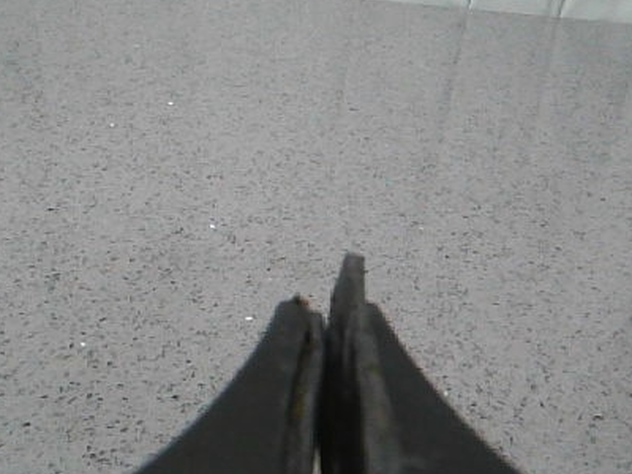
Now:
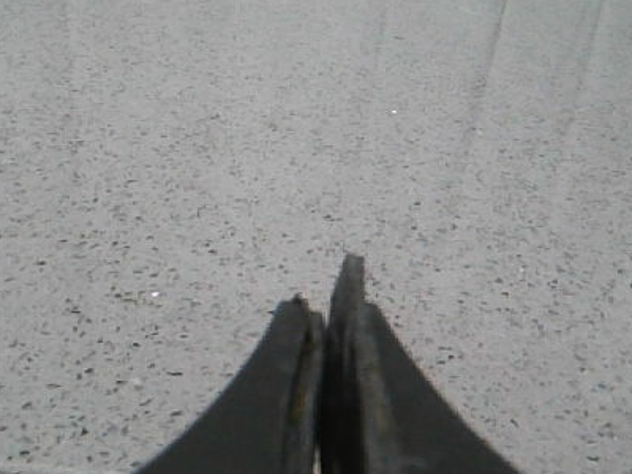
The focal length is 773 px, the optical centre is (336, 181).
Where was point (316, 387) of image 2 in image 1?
on the gripper
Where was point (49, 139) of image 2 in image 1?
[30, 275]
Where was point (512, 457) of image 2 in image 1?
out of view
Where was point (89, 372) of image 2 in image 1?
out of view
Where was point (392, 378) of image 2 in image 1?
on the gripper
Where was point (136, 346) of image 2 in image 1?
out of view
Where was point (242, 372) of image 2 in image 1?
on the gripper
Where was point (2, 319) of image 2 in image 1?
out of view
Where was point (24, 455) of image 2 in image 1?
out of view
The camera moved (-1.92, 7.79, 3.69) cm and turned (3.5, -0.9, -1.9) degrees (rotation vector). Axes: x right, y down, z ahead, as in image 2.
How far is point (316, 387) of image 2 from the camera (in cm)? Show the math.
In image 1: it moves with the camera, so can't triangulate
Estimated depth ≈ 10.9 cm
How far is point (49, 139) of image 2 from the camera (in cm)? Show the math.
In image 1: (30, 275)
Lens distortion: small
With the camera's turn undone = (30, 275) rotated by (-3.5, 0.9, 1.9) degrees = (38, 313)
Disparity in y = 313 - 139 = 174 px
Pixels from centre = 313 - 181 = 132 px
Depth = (focal length · move down - pixels from centre · move ahead) / disparity = (773 · 7.79 - 132 · 3.69) / 174 = (6021.67 - 487.08) / 174 = 5534.59 / 174 = 31.8 cm
